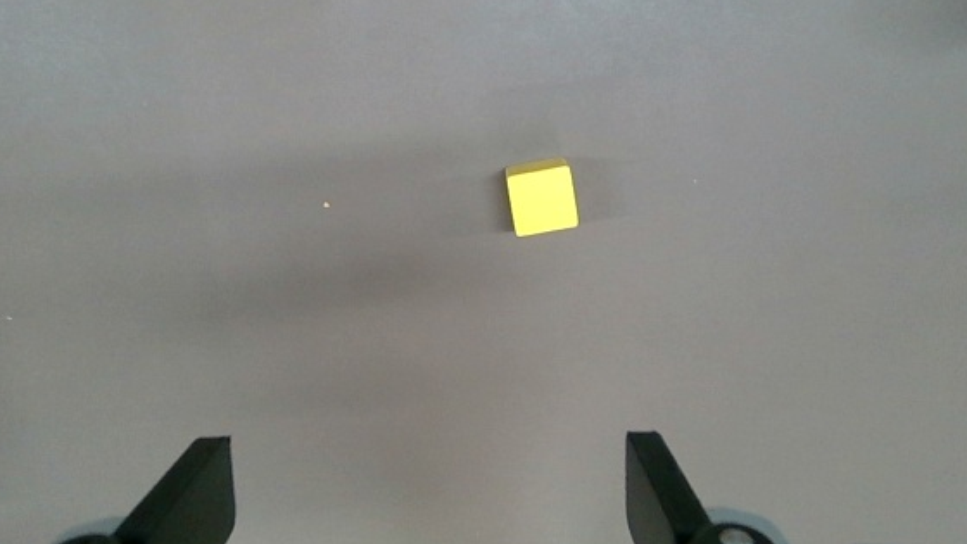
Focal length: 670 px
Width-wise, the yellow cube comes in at 5.3 cm.
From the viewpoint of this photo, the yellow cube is 53.8 cm away.
